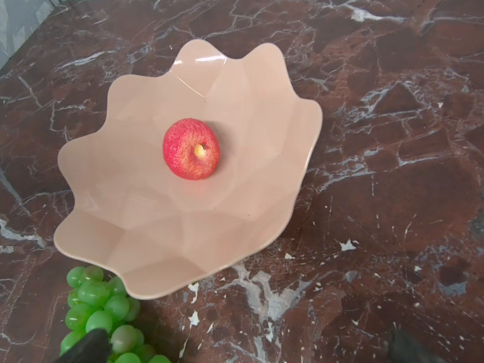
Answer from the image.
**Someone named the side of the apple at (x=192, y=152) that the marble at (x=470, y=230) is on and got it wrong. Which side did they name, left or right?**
left

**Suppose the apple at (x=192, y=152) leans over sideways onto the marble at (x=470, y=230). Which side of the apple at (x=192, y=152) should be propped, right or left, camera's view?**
right

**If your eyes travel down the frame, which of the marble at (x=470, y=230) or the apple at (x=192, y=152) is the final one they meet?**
the marble

